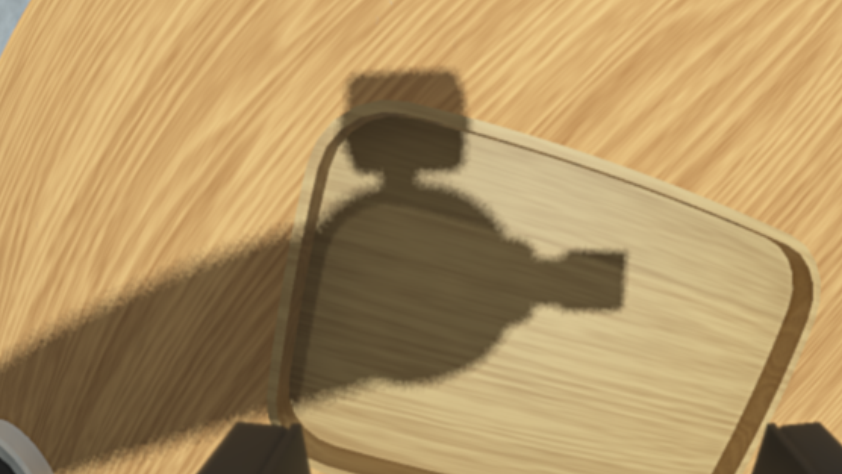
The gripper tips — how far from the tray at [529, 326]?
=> It's 13.4 centimeters.
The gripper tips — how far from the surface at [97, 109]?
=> It's 25.3 centimeters.
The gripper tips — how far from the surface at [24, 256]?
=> It's 29.8 centimeters.
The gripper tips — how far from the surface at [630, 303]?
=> It's 14.4 centimeters.
